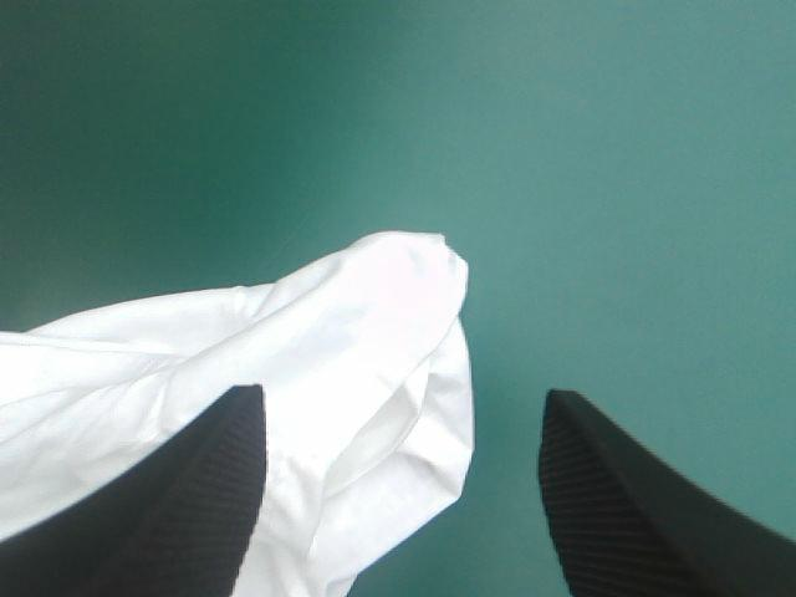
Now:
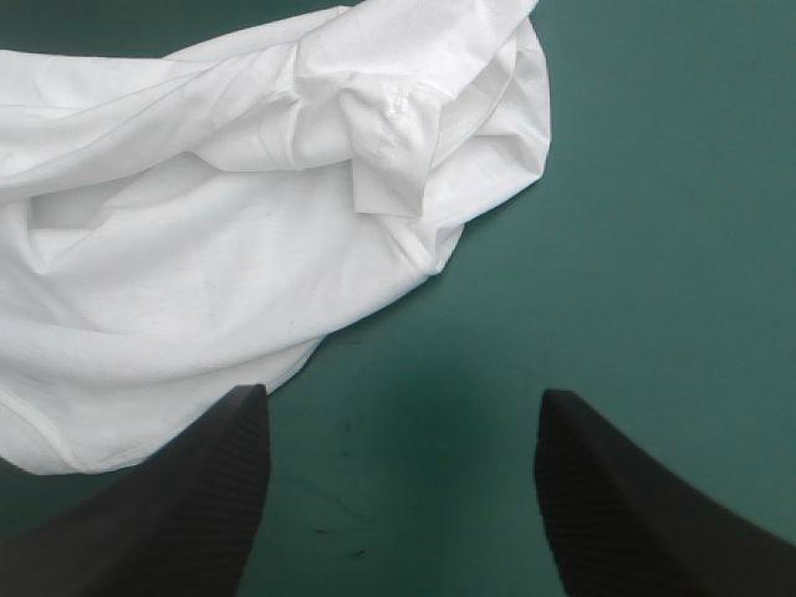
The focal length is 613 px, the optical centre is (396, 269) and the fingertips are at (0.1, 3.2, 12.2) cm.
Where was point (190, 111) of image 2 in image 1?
[46, 447]
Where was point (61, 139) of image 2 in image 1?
out of view
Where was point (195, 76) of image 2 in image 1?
[47, 415]
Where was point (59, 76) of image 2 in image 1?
out of view
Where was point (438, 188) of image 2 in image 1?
[339, 513]
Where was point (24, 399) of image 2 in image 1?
out of view
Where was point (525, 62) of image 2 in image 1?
[441, 380]
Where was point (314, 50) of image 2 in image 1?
[183, 396]
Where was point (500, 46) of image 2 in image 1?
[408, 375]
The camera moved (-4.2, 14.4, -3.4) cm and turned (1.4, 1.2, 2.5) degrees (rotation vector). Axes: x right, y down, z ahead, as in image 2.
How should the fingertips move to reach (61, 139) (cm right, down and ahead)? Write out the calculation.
In image 1: out of view, so can't triangulate
Estimated depth: about 27.5 cm
Right of the camera: about -14.8 cm
Down from the camera: about -5.8 cm
Offset = (right, down, depth) - fingertips = (-14.8, -5.8, 27.5) - (0.1, 3.2, 12.2) = (-14.9, -9.0, 15.3) cm
Between the fingers? no
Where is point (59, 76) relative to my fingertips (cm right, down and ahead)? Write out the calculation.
In image 1: out of view, so can't triangulate
Estimated depth: about 29.0 cm
Right of the camera: about -15.8 cm
Down from the camera: about -9.0 cm
Offset = (right, down, depth) - fingertips = (-15.8, -9.0, 29.0) - (0.1, 3.2, 12.2) = (-15.9, -12.2, 16.8) cm
Between the fingers? no
